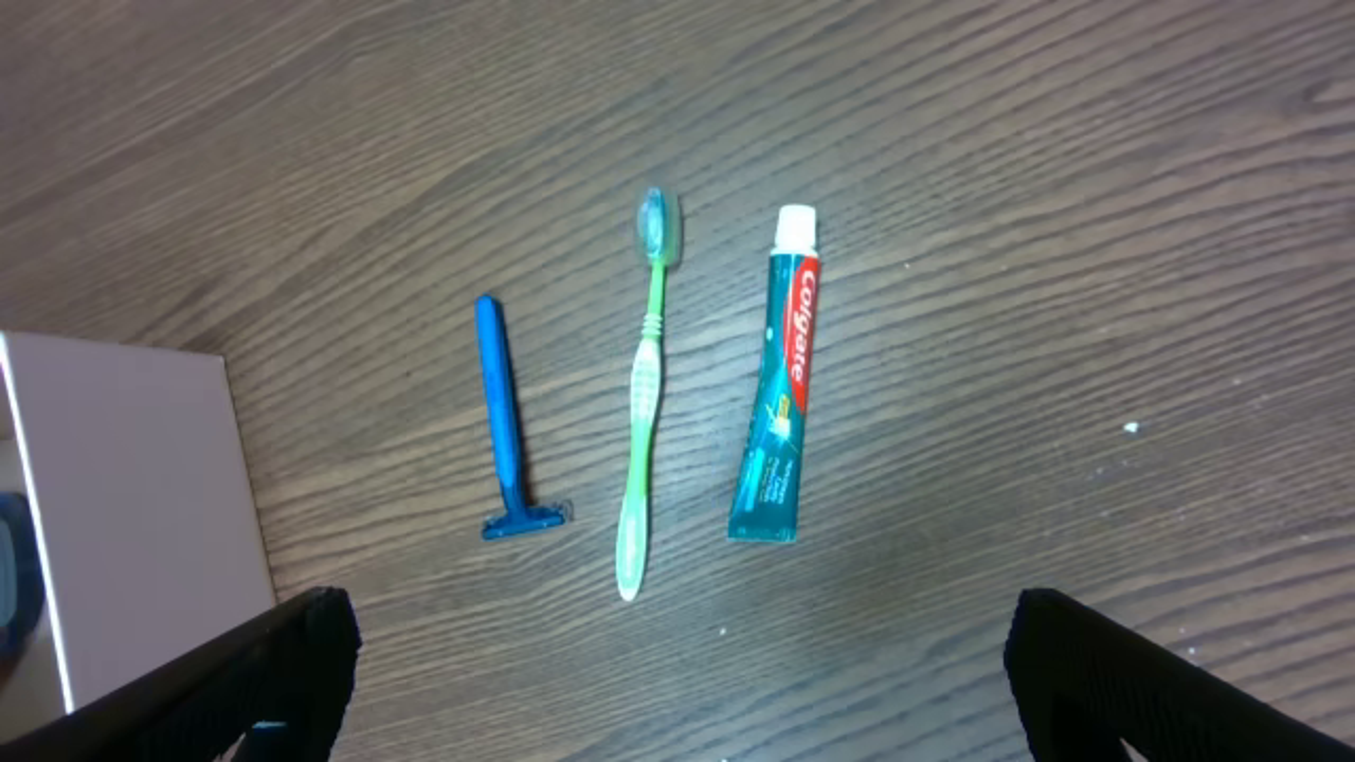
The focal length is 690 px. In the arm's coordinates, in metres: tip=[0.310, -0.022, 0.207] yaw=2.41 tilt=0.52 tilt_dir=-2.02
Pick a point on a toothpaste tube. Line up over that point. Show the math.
Toothpaste tube: at (765, 509)
Going straight down, the gripper lands at: (747, 494)
Error right in the picture ~ 0.007 m
Error up in the picture ~ -0.007 m
Picture right, in the arm's axes = (cos(yaw), sin(yaw)) = (cos(2.41), sin(2.41)) = (-0.744, 0.668)
Picture up, in the arm's axes = (-sin(yaw), cos(yaw)) = (-0.668, -0.744)
Move = error right * picture right + error up * picture up = 0.007 * (-0.744, 0.668) + (-0.007) * (-0.668, -0.744) = (-0.001, 0.010) m
Goal = tip + move = (0.310, -0.022) + (-0.001, 0.010) = (0.309, -0.012) m
Length of the move = sqrt((-0.001)**2 + 0.010**2) = 0.010 m
Lined up before the move (within 0.02 m)? 0.010 < 0.02, so yes
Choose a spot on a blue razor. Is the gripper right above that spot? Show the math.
Blue razor: at (524, 517)
Going straight down, the gripper lands at: (747, 494)
Error right in the picture ~ -0.104 m
Error up in the picture ~ -0.014 m
Picture right, in the arm's axes = (cos(yaw), sin(yaw)) = (cos(2.41), sin(2.41)) = (-0.744, 0.668)
Picture up, in the arm's axes = (-sin(yaw), cos(yaw)) = (-0.668, -0.744)
Move = error right * picture right + error up * picture up = -0.104 * (-0.744, 0.668) + (-0.014) * (-0.668, -0.744) = (0.087, -0.059) m
Goal = tip + move = (0.310, -0.022) + (0.087, -0.059) = (0.397, -0.081) m
Length of the move = sqrt(0.087**2 + (-0.059)**2) = 0.105 m
Lined up (within 0.02 m)? 0.105 >= 0.02, so no
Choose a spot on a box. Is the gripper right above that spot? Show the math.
Box: at (119, 437)
Going straight down, the gripper lands at: (747, 494)
Error right in the picture ~ -0.268 m
Error up in the picture ~ 0.022 m
Picture right, in the arm's axes = (cos(yaw), sin(yaw)) = (cos(2.41), sin(2.41)) = (-0.744, 0.668)
Picture up, in the arm's axes = (-sin(yaw), cos(yaw)) = (-0.668, -0.744)
Move = error right * picture right + error up * picture up = -0.268 * (-0.744, 0.668) + 0.022 * (-0.668, -0.744) = (0.185, -0.195) m
Goal = tip + move = (0.310, -0.022) + (0.185, -0.195) = (0.495, -0.217) m
Length of the move = sqrt(0.185**2 + (-0.195)**2) = 0.269 m
Lined up (within 0.02 m)? 0.269 >= 0.02, so no
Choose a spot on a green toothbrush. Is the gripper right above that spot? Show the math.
Green toothbrush: at (661, 212)
Going straight down, the gripper lands at: (747, 494)
Error right in the picture ~ -0.039 m
Error up in the picture ~ 0.124 m
Picture right, in the arm's axes = (cos(yaw), sin(yaw)) = (cos(2.41), sin(2.41)) = (-0.744, 0.668)
Picture up, in the arm's axes = (-sin(yaw), cos(yaw)) = (-0.668, -0.744)
Move = error right * picture right + error up * picture up = -0.039 * (-0.744, 0.668) + 0.124 * (-0.668, -0.744) = (-0.054, -0.118) m
Goal = tip + move = (0.310, -0.022) + (-0.054, -0.118) = (0.256, -0.140) m
Length of the move = sqrt((-0.054)**2 + (-0.118)**2) = 0.130 m
Lined up (within 0.02 m)? 0.130 >= 0.02, so no
